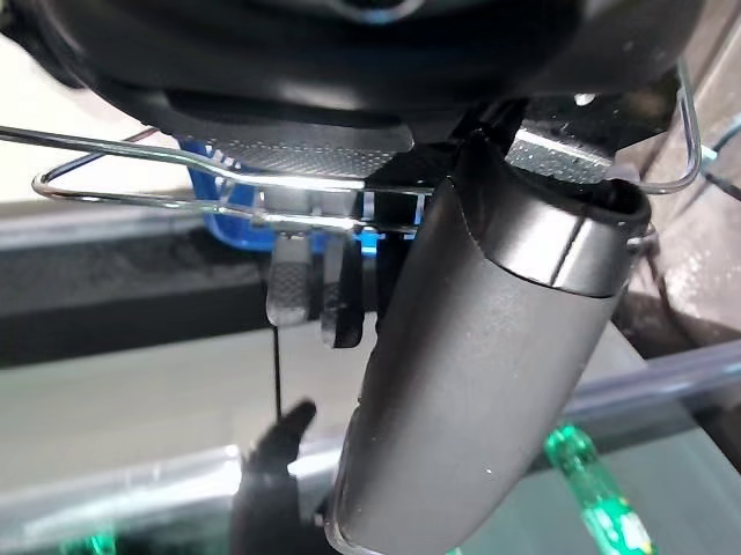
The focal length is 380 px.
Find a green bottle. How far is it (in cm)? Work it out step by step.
Pixel: (610, 519)
Endpoints: (580, 505), (616, 485)
Span in the image = √((616 − 580)² + (505 − 485)²) = 41 px
Actual span ≈ 5.0 cm
Distance = focal length × actual span / span in the image = 380 × 5.0 / 41 = 46.3 cm
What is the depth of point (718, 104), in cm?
65.8
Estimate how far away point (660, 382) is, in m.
0.49
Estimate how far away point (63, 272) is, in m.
0.63
